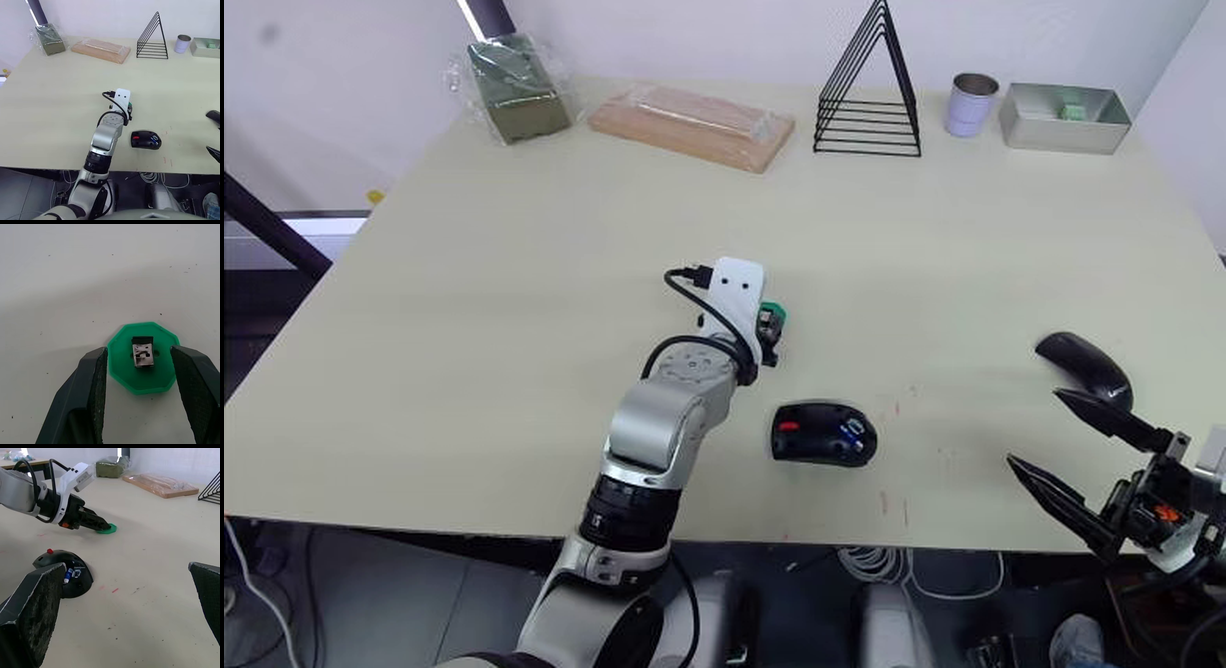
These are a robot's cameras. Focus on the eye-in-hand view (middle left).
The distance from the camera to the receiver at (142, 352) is 116 millimetres.
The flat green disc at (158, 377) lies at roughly 109 millimetres from the camera.
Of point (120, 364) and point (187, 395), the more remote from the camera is point (120, 364).
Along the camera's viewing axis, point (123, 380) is 111 millimetres out.
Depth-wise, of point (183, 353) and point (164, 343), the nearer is point (183, 353).
